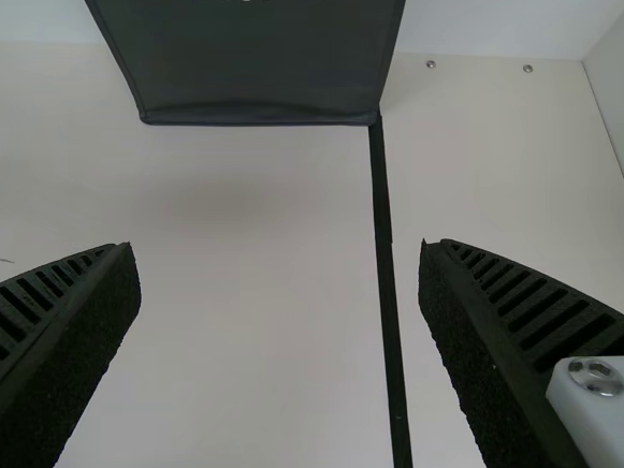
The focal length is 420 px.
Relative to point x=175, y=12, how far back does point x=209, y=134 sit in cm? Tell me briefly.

14.8 cm farther.

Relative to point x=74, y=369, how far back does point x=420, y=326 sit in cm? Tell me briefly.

35.5 cm farther.

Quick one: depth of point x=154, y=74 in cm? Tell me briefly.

45.4 cm, roughly.

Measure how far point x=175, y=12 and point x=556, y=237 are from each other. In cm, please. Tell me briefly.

Estimated: 47.1 cm.

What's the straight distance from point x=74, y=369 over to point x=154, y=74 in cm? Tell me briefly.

Somewhere around 44.1 cm.

